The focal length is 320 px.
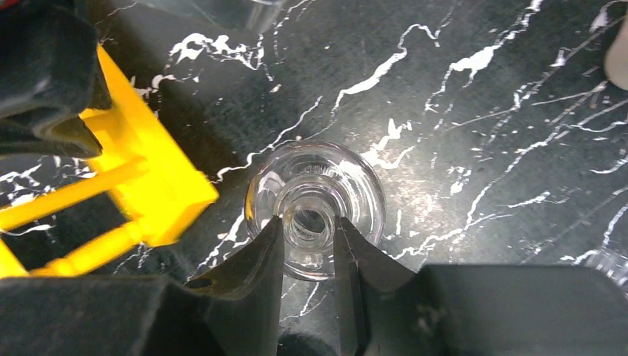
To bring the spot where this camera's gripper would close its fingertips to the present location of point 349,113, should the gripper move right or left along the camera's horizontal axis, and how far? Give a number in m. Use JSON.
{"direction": "right", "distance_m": 0.032}

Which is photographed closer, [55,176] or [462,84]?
[462,84]

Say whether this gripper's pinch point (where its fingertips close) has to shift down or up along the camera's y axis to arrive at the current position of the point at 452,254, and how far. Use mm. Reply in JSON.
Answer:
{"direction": "down", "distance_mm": 32}

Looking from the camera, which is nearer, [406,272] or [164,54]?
[406,272]

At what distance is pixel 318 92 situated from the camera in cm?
21.9

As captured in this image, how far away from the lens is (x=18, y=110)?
7.2 cm

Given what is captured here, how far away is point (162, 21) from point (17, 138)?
136 millimetres

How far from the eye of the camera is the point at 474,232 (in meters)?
0.216

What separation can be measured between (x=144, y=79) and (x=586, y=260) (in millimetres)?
328

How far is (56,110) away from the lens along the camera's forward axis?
77mm

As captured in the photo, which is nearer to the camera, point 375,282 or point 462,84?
point 375,282

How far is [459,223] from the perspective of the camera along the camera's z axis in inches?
8.54

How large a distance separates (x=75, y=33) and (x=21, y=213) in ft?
0.364

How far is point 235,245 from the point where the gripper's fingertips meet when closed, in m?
0.097

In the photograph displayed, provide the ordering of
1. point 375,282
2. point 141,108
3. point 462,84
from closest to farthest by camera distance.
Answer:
point 375,282 → point 141,108 → point 462,84

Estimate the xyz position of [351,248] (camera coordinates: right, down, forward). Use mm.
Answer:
(11, 21, 100)

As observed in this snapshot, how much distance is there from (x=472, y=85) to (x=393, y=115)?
55 mm

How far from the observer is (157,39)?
22.4 cm

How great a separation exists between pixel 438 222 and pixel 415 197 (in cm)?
2.3

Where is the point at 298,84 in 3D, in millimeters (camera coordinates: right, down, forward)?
(-11, -66, 219)

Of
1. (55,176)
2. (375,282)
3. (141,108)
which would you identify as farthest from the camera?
(55,176)

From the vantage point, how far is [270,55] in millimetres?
219

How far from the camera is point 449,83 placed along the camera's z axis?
0.212 meters

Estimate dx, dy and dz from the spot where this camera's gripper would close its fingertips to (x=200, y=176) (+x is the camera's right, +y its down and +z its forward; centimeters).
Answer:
(-5.7, -2.0, 3.4)

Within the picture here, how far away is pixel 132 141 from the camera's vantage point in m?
0.179

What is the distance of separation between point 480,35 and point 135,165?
0.751 feet

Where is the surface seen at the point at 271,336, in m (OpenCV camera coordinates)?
(-0.013, 0.045, 0.093)
